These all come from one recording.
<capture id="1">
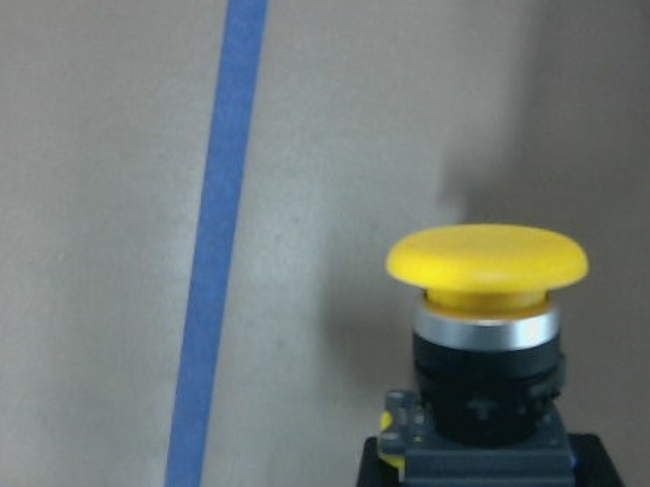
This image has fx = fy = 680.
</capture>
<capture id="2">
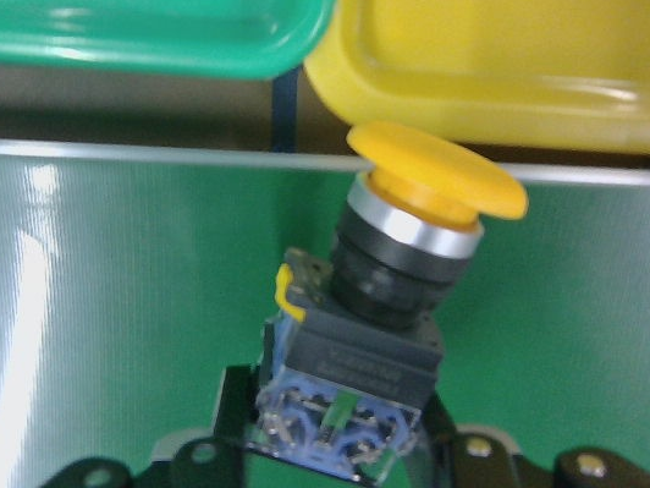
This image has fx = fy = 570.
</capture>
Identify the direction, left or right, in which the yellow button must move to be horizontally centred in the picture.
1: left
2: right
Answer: 1: left
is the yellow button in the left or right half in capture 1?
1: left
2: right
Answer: 2: right
